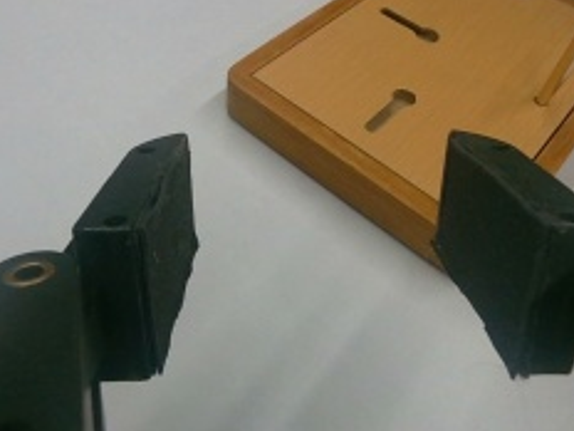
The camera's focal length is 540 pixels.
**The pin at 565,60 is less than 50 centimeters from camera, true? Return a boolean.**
True

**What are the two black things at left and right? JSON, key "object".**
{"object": "gripper fingers"}

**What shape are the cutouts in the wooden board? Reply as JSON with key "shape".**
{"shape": "keyhole"}

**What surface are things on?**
a plain, pale surface

